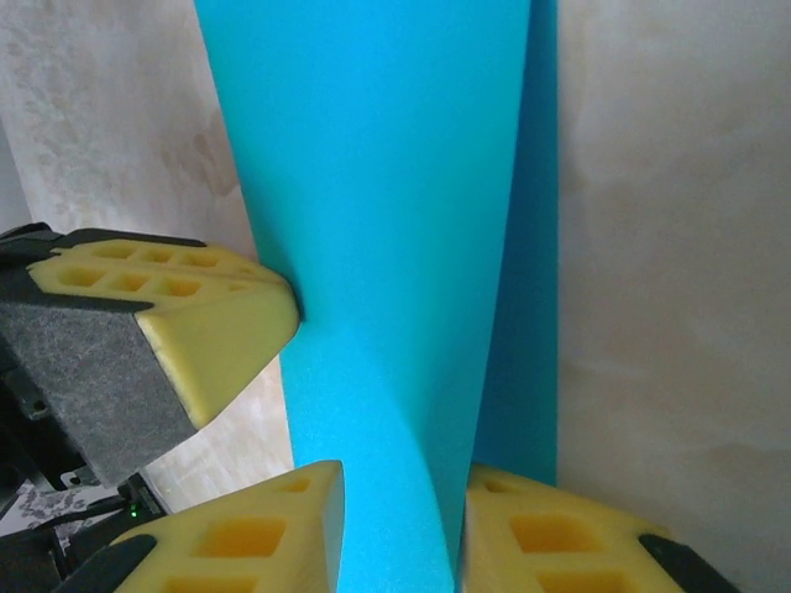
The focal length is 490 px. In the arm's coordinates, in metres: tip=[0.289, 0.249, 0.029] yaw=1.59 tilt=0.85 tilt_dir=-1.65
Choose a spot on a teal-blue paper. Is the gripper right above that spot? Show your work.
Teal-blue paper: at (372, 111)
Going straight down, the gripper lands at: (450, 452)
Offset right in the picture ≈ -0.025 m
Offset up in the picture ≈ 0.066 m
Picture right, in the arm's axes = (cos(yaw), sin(yaw)) = (cos(1.59), sin(1.59)) = (-0.019, 1.000)
Picture up, in the arm's axes = (-sin(yaw), cos(yaw)) = (-1.000, -0.019)
Move = offset right · picture right + offset up · picture up = -0.025 · (-0.019, 1.000) + 0.066 · (-1.000, -0.019) = (-0.066, -0.026) m
Goal = tip + move = (0.289, 0.249) + (-0.066, -0.026) = (0.223, 0.223) m
Distance to move = √((-0.066)² + (-0.026)²) = 0.071 m
Lined up (within 0.02 m)? 0.071 ≥ 0.02, so no
